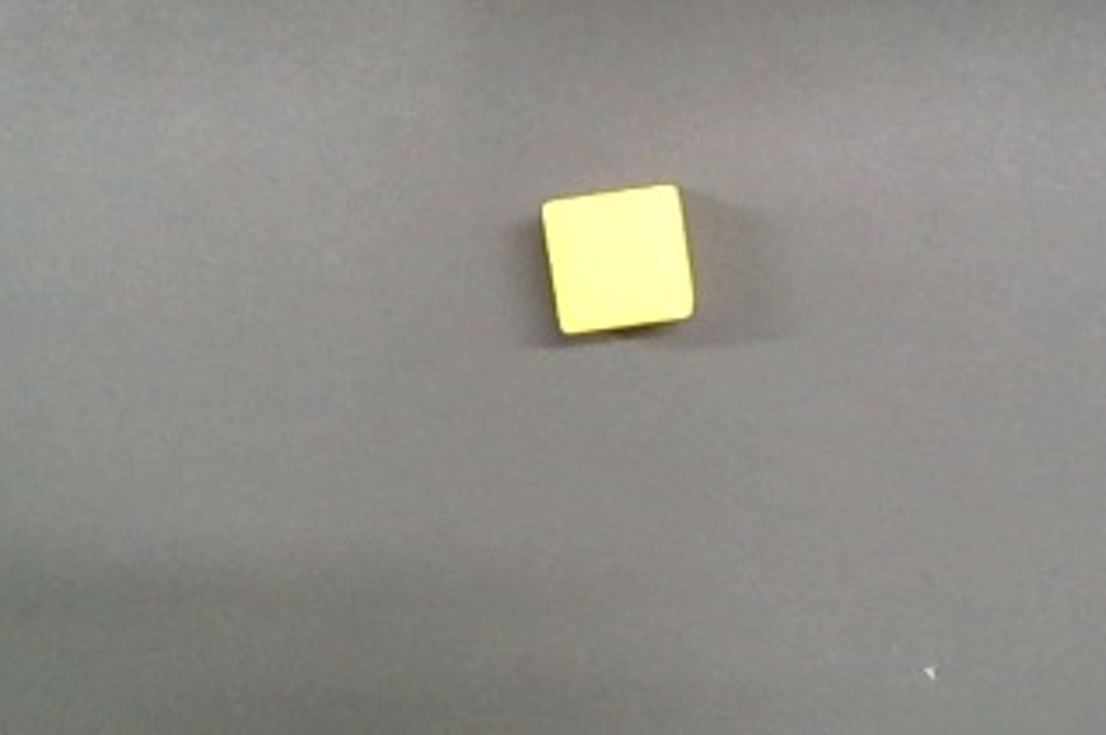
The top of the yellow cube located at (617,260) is 0.046m above the table.
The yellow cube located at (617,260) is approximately 0.051m in width.
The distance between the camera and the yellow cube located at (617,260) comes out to 0.508m.
